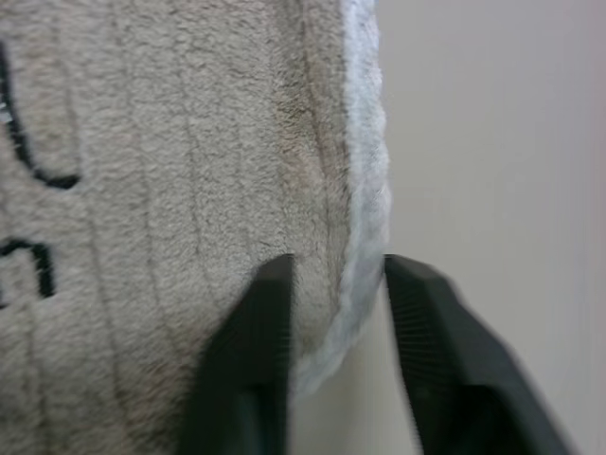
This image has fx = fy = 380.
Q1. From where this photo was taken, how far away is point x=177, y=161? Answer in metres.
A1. Point x=177, y=161 sits about 0.081 m away.

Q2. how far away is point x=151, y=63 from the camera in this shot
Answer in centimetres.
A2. Its depth is about 7.6 cm.

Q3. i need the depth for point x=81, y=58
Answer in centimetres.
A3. Approximately 6.9 cm.

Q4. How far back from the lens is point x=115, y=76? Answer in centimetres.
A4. Close to 7.2 cm.

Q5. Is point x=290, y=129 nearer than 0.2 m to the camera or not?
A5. Yes

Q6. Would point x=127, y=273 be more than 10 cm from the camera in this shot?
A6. No

